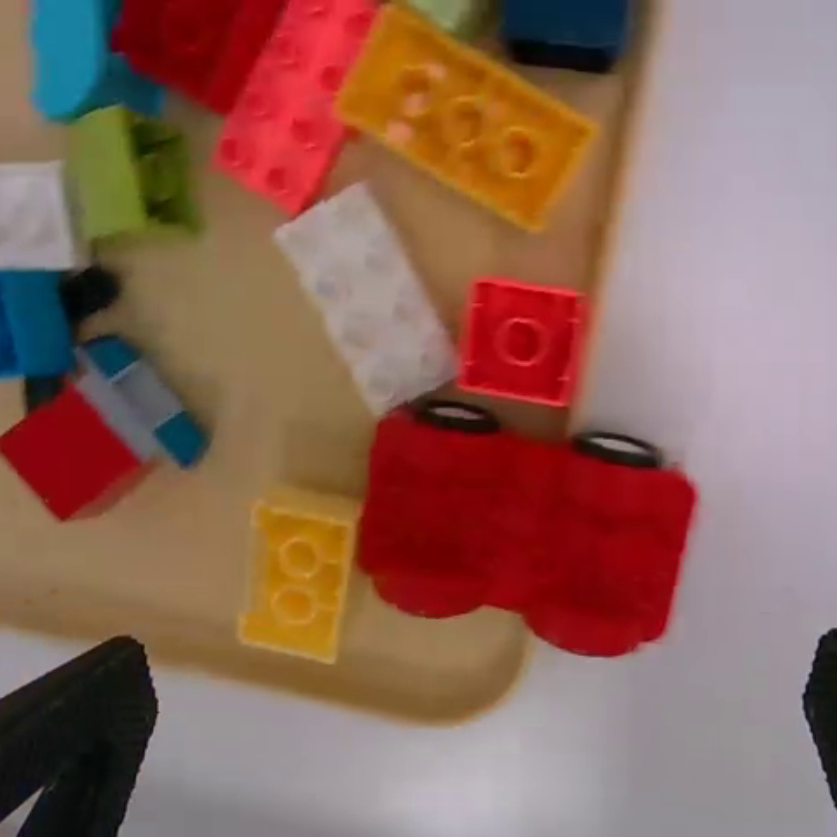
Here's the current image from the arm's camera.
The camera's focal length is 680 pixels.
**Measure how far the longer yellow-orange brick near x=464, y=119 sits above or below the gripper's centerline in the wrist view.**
Up 6.6 centimetres.

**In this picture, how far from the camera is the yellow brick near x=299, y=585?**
21.2 centimetres.

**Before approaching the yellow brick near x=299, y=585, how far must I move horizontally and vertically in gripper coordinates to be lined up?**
Left 5.7 centimetres; down 6.6 centimetres.

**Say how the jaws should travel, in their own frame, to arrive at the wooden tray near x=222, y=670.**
Left 9.1 centimetres; down 10.9 centimetres; forward 10.6 centimetres.

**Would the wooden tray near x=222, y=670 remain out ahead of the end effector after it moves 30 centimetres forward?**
No.

